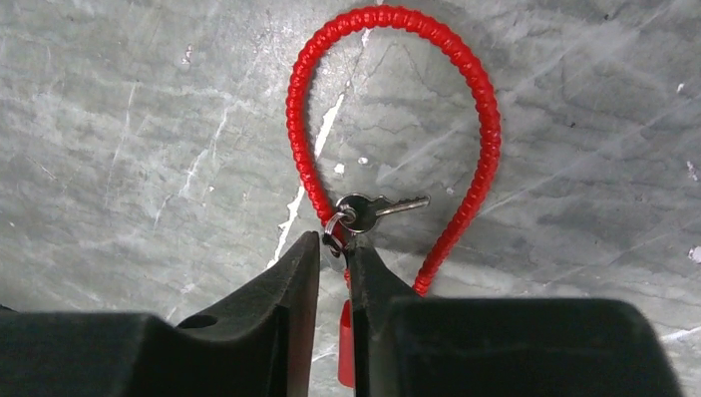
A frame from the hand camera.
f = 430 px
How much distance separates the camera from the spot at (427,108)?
About 123 mm from the camera.
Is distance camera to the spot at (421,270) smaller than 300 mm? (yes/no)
Yes.
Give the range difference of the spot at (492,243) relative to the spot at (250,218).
Something like -22 mm.
